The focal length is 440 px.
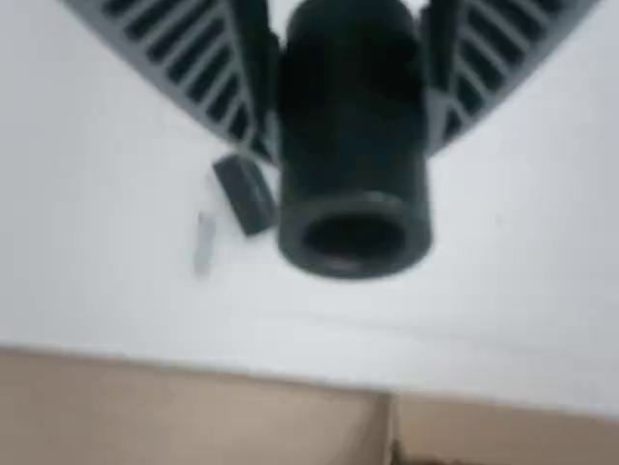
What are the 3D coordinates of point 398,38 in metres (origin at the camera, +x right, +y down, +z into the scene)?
(0.018, -0.038, 0.086)

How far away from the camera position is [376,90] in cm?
8.1

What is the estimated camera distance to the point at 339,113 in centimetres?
8.0

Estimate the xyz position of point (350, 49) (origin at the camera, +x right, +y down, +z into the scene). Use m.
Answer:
(0.008, -0.035, 0.084)

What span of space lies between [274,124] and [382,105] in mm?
23

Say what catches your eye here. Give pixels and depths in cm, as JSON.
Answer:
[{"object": "black sleeve", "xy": [355, 164], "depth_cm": 7.7}]

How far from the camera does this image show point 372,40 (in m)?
0.084

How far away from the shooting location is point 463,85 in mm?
76

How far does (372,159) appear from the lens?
0.253 feet

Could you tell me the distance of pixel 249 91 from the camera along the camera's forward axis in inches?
3.12

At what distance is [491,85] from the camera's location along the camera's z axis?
72 mm

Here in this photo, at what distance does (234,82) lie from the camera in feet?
0.260
